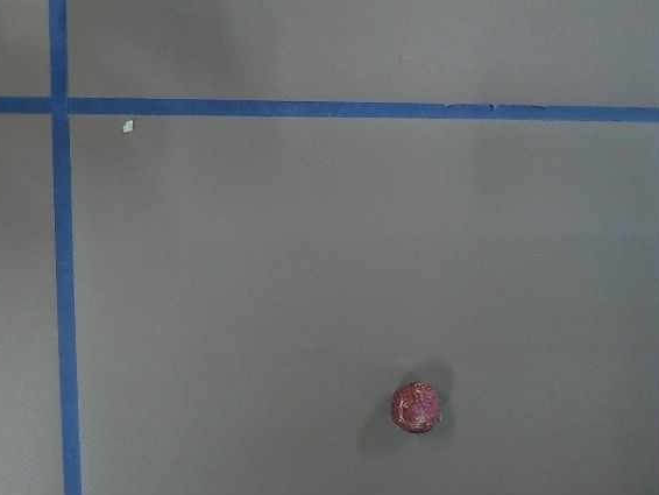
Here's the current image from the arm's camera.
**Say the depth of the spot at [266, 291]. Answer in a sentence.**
Measured from the camera, the spot at [266, 291] is 33.6 centimetres away.

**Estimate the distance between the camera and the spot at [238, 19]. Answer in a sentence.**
The distance from the camera to the spot at [238, 19] comes out to 32.7 centimetres.

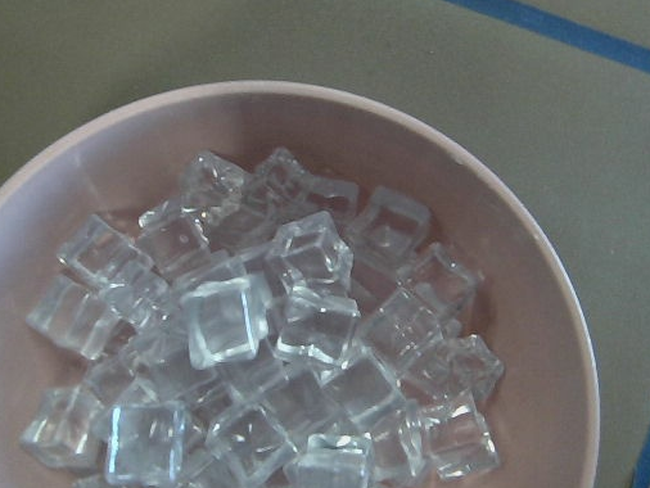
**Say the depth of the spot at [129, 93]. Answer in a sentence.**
Measured from the camera, the spot at [129, 93] is 25.7 centimetres away.

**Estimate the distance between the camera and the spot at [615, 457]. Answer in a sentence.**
The distance from the camera to the spot at [615, 457] comes out to 28.0 centimetres.

